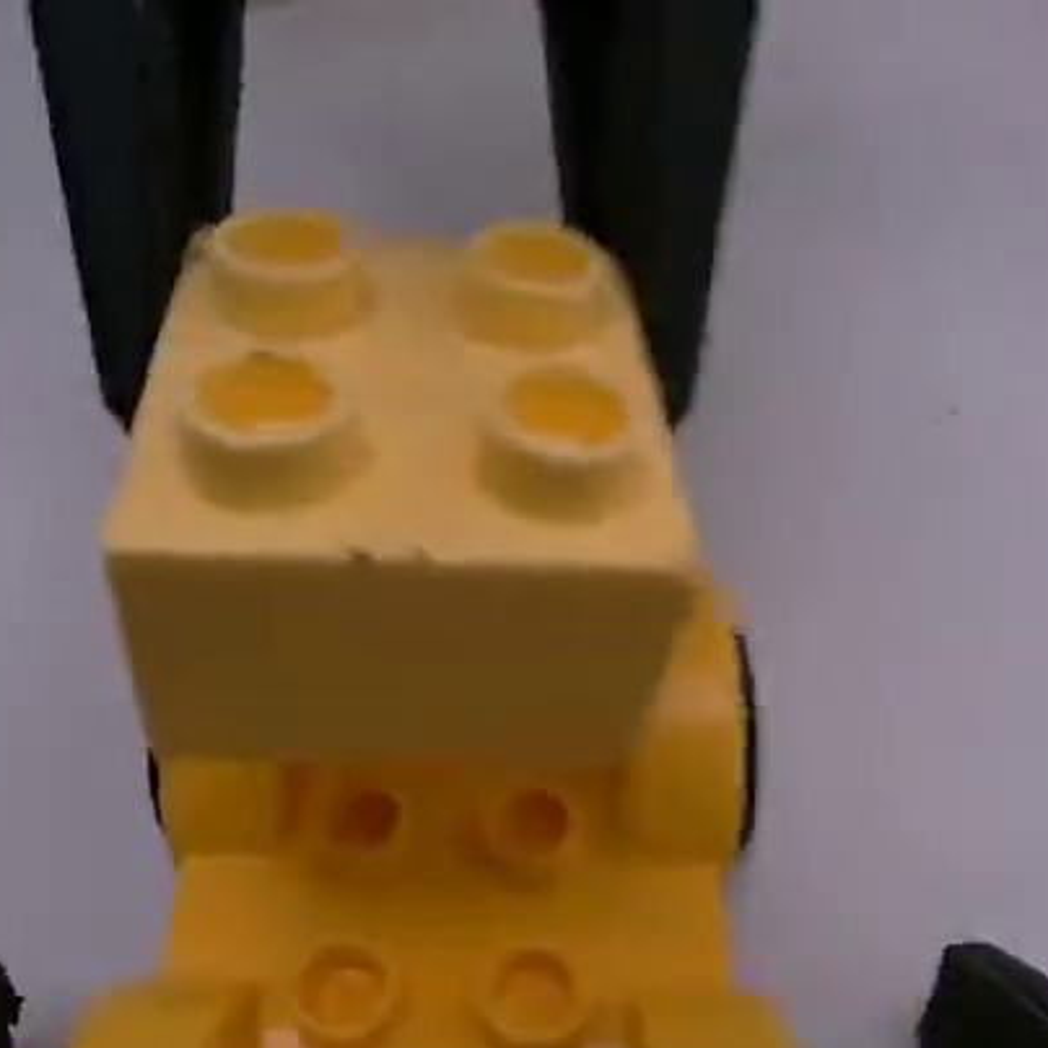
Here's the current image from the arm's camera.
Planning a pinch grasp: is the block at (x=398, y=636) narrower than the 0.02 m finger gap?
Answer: No
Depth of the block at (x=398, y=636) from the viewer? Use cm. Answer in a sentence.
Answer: The block at (x=398, y=636) has a depth from the camera of 5.8 cm.
